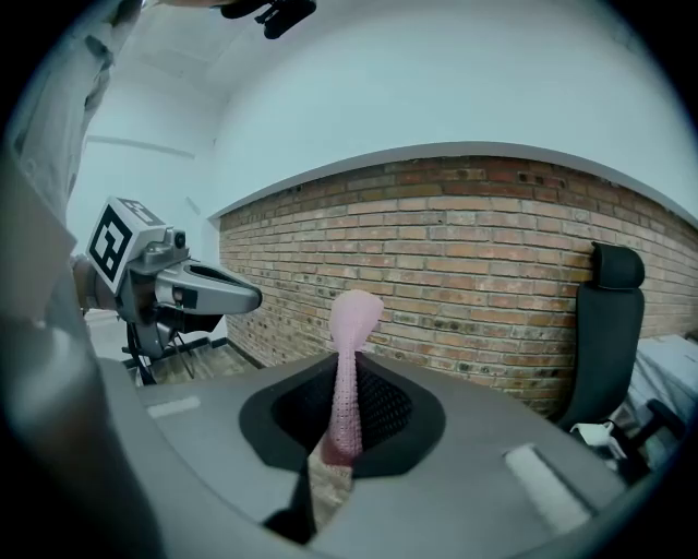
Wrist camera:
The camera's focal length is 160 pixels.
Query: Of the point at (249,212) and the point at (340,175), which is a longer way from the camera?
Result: the point at (249,212)
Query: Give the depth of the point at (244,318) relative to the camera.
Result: Maybe 133.9 centimetres.
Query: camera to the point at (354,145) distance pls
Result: It's roughly 54.2 centimetres from the lens.
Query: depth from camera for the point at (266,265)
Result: The point at (266,265) sits about 109.0 centimetres away.
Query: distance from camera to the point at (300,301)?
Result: The camera is 95.1 centimetres from the point at (300,301).
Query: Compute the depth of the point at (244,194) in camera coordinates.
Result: Around 92.8 centimetres.
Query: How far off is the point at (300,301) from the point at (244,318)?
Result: ~81.0 centimetres
